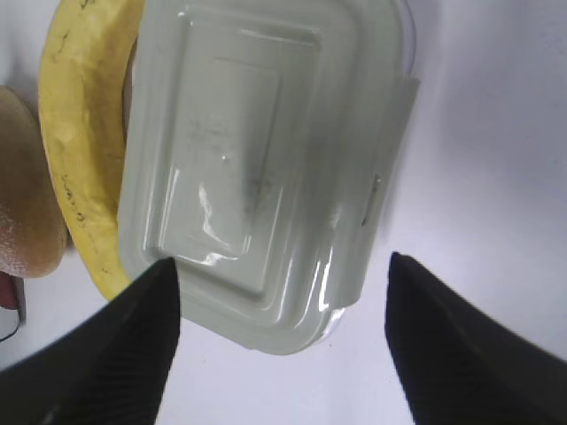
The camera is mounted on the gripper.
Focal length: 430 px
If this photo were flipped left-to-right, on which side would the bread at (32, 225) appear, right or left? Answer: right
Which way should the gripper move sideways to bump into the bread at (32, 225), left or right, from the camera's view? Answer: left
